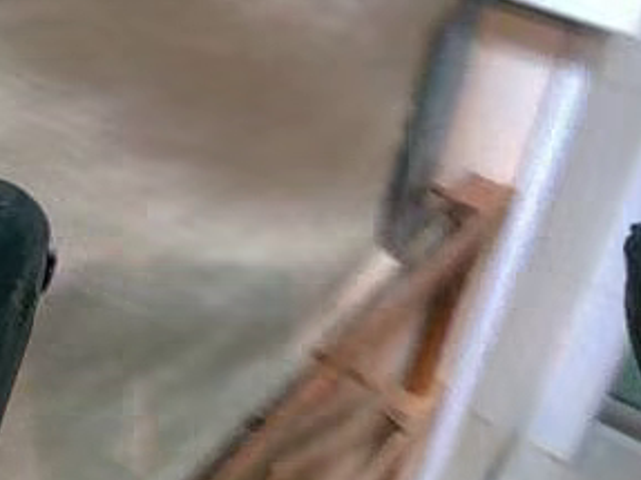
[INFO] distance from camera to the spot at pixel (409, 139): 46.3 cm
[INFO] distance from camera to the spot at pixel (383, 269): 51.9 cm
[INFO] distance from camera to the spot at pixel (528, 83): 62.2 cm
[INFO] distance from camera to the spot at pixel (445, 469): 82.9 cm
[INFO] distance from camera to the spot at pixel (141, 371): 30.5 cm
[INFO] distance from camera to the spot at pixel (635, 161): 110.1 cm
